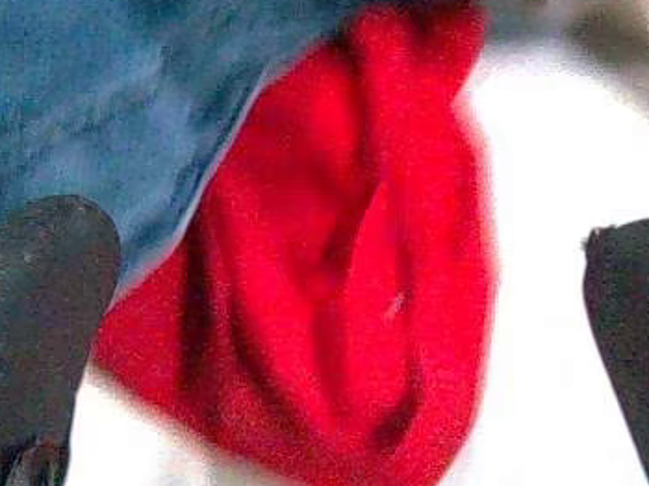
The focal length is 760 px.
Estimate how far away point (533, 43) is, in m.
0.29
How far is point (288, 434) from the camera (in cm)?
19.7
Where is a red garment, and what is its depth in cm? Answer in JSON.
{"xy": [353, 271], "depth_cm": 21.9}
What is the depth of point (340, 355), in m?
0.20
